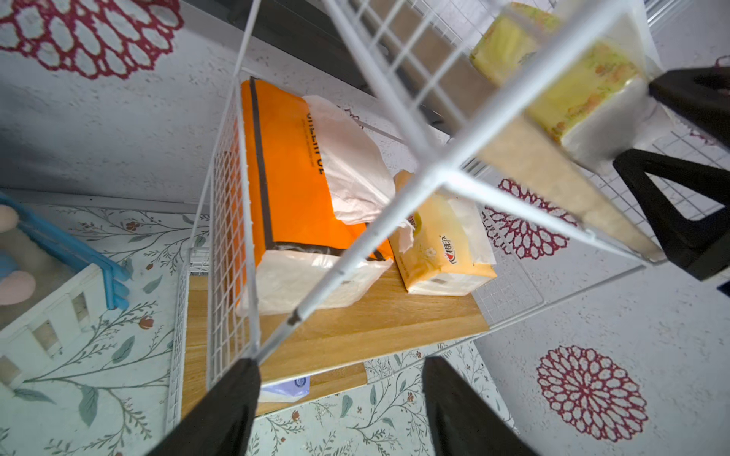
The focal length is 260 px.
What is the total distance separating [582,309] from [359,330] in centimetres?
62.7

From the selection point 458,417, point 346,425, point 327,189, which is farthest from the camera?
point 346,425

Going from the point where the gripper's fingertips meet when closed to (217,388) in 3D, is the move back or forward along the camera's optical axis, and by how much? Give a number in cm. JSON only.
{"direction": "back", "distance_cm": 2.0}

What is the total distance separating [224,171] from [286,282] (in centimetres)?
10.5

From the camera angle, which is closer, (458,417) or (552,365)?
(458,417)

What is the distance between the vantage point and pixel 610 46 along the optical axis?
0.147m

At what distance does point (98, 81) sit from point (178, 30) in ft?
0.377

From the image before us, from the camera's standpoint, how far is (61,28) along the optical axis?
259mm

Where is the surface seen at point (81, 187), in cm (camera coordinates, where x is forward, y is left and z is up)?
(39.5, 41.3, 5.6)

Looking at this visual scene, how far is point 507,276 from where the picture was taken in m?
0.680

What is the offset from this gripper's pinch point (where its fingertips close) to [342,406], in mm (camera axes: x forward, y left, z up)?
(321, 7, -227)

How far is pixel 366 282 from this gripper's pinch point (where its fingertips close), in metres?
0.085

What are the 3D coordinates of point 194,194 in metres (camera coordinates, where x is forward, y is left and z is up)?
(0.481, 0.286, 0.055)

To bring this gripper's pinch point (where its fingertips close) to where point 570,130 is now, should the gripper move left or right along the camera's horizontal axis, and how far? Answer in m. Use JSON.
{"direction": "right", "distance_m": 0.138}

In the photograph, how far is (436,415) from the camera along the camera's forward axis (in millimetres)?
84

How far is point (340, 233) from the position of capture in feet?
0.483

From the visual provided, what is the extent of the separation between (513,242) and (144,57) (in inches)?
31.81

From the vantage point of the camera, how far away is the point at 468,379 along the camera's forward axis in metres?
0.612

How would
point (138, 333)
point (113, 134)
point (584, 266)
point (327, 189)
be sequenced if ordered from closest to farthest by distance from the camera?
point (327, 189), point (138, 333), point (113, 134), point (584, 266)

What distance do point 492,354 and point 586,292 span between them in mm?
272

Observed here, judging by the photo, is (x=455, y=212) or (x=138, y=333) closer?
(x=455, y=212)

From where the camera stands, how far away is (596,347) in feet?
1.767

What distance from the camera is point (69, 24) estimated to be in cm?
25.9

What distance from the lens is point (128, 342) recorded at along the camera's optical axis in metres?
0.316

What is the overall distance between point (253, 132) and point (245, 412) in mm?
141

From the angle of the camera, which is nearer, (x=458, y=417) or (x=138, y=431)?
(x=458, y=417)

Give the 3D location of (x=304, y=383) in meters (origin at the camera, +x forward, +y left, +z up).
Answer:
(0.337, 0.056, -0.196)
